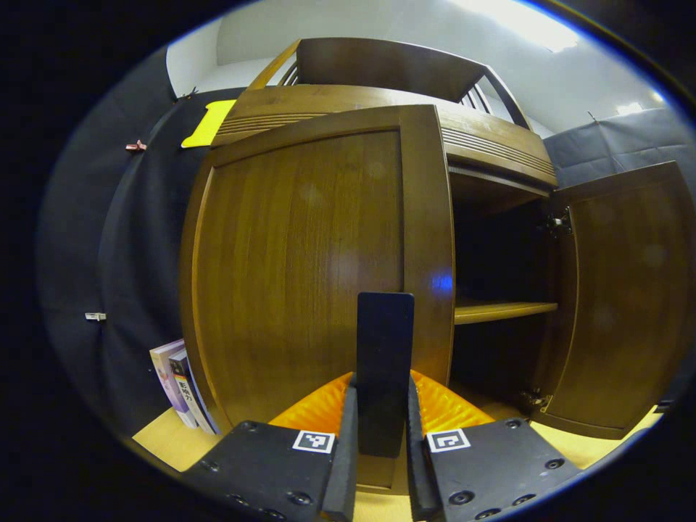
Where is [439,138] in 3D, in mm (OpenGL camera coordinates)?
(65, 106, -141)

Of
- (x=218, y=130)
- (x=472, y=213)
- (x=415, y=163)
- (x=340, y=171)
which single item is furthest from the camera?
(x=472, y=213)

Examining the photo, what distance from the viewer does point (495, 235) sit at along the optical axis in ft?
1.49

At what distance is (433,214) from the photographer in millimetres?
142

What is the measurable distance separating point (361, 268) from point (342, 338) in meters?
0.06

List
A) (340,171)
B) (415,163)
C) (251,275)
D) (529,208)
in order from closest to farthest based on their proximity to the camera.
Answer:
(415,163) → (340,171) → (251,275) → (529,208)

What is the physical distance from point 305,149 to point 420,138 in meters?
0.10

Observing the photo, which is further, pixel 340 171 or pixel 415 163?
pixel 340 171

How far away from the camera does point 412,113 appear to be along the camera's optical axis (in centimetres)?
14.9

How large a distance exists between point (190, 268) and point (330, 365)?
185 millimetres

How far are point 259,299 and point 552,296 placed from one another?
1.414 ft

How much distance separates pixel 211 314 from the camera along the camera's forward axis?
0.20 m

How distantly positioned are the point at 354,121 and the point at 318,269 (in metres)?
0.14

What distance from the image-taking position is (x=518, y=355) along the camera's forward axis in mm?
343

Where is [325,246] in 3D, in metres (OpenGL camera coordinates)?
(-0.017, 0.012, -0.167)

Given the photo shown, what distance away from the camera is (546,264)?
29.7 centimetres

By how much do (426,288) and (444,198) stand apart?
0.229ft

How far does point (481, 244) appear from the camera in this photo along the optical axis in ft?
1.68

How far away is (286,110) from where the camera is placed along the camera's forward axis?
0.25 meters

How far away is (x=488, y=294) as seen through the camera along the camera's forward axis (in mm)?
478

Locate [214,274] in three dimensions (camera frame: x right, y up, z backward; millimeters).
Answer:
(-133, -14, -204)

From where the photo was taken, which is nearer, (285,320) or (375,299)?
(375,299)

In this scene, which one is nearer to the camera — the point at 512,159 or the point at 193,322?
the point at 193,322
